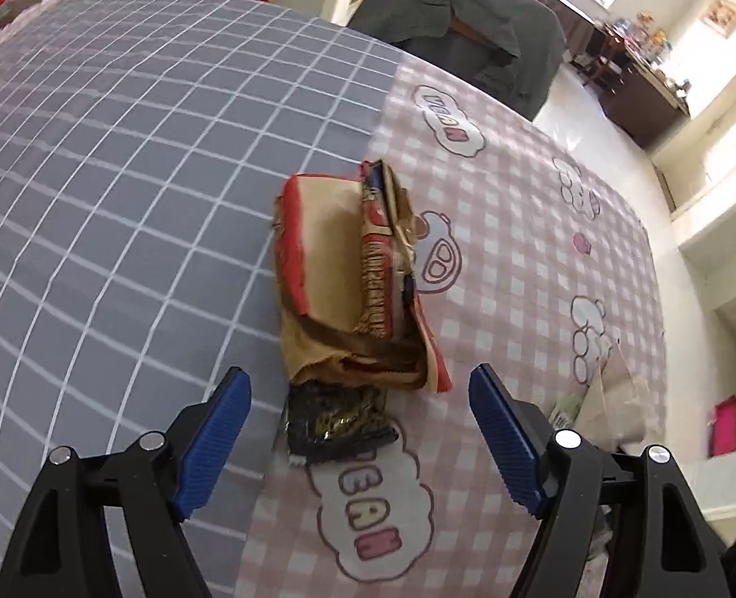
How far from the camera would you say the surface at column 117, row 189 is? Tell me briefly.
The depth of the surface at column 117, row 189 is 17.1 cm.
How far from the camera would you say the surface at column 407, row 409 is? Tell me briefly.
The depth of the surface at column 407, row 409 is 17.7 cm.
How far from the camera would you say the surface at column 312, row 465 is? Tell me briefly.
The depth of the surface at column 312, row 465 is 15.3 cm.
How far from the camera would you say the surface at column 178, row 398 is? Tell me briefly.
The depth of the surface at column 178, row 398 is 14.4 cm.
